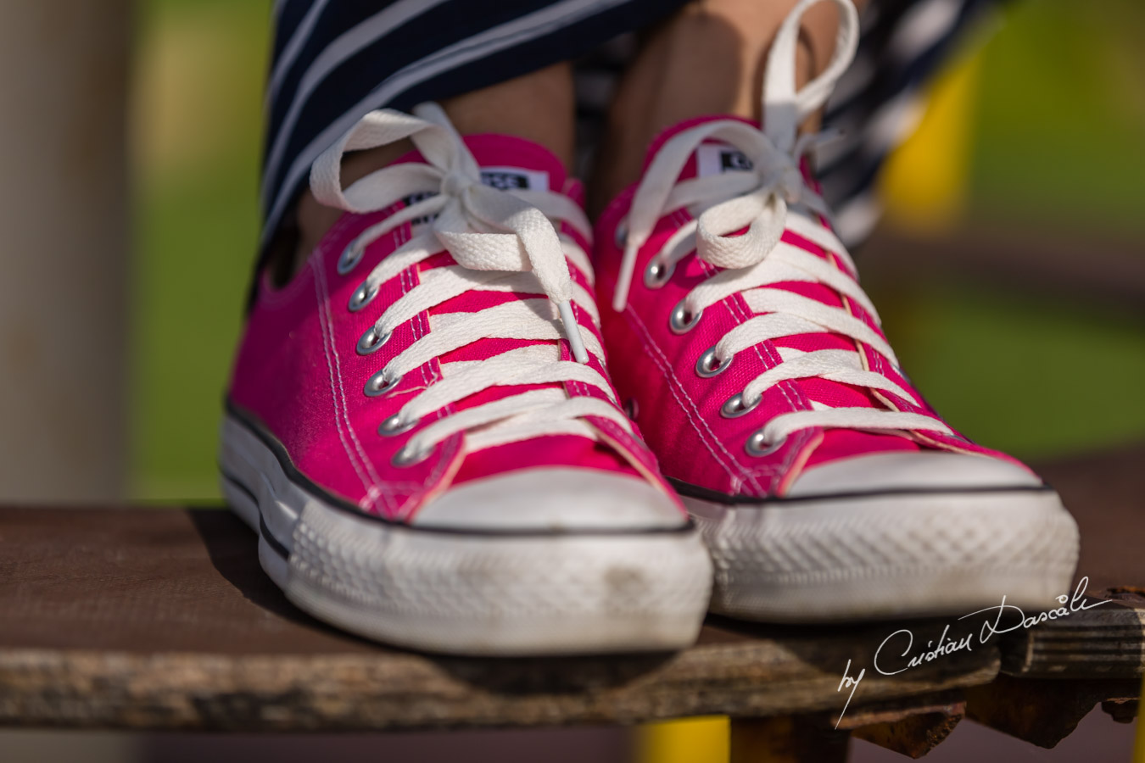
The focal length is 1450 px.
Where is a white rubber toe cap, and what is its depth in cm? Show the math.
Position in the image: (552, 503)
Opposite edges: (415, 516), (673, 504)
Apparent span = sqrt((673 - 415)**2 + (516 - 504)**2) = 258 px
True span ~ 5.9 cm
Distance from the camera = focal length * true span / apparent span = 1450 * 5.9 / 258 = 33.2 cm
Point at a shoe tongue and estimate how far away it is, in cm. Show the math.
Position in the image: (807, 342)
Opposite edges: (693, 119), (868, 448)
Apparent span = sqrt((868 - 693)**2 + (448 - 119)**2) = 373 px
True span ~ 10.3 cm
Distance from the camera = focal length * true span / apparent span = 1450 * 10.3 / 373 = 40.0 cm
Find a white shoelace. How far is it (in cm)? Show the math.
Position in the image: (483, 265)
Opposite edges: (379, 111), (547, 434)
Apparent span = sqrt((547 - 379)**2 + (434 - 111)**2) = 364 px
True span ~ 9.9 cm
Distance from the camera = focal length * true span / apparent span = 1450 * 9.9 / 364 = 39.4 cm
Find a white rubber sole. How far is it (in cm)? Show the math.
Position in the image: (467, 573)
Opposite edges: (231, 504), (700, 618)
Apparent span = sqrt((700 - 231)**2 + (618 - 504)**2) = 483 px
True span ~ 10.8 cm
Distance from the camera = focal length * true span / apparent span = 1450 * 10.8 / 483 = 32.4 cm
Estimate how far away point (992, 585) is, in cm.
33.2
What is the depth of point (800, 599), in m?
0.344
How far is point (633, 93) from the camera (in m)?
0.482
